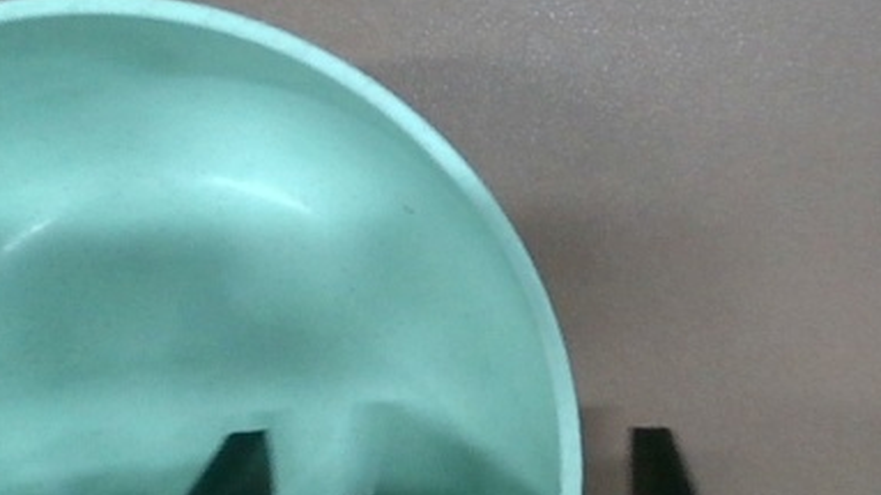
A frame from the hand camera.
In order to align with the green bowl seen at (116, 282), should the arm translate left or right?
Left
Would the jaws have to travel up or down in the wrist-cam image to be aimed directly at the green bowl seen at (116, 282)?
Up
